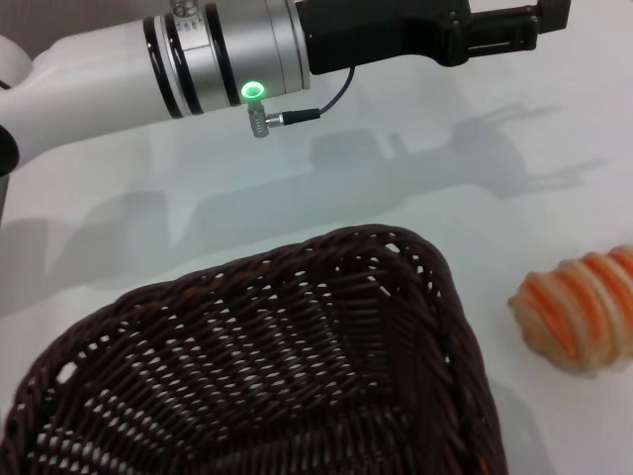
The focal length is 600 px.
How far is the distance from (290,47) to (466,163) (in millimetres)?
222

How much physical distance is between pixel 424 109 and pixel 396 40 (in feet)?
0.698

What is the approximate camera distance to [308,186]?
48.7cm

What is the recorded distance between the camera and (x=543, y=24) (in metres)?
0.313

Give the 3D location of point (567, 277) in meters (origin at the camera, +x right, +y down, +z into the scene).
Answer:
(0.139, 0.022, 0.345)

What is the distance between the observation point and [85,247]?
47.4cm

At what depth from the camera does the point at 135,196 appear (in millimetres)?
503

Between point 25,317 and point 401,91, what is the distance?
35.8cm

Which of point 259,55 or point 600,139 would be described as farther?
point 600,139

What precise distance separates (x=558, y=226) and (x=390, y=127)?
16.4 centimetres

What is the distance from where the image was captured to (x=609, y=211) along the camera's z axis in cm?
43.3

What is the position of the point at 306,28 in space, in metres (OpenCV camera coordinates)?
(-0.009, -0.106, 0.304)

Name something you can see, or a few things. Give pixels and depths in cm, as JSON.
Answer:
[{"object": "bread", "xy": [580, 314], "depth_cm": 33.3}]

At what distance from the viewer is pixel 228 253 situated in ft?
1.504

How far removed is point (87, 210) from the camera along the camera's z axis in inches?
19.62

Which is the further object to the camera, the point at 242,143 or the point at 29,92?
the point at 242,143

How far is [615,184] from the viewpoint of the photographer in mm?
448

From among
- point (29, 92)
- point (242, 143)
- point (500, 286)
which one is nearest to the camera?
point (29, 92)
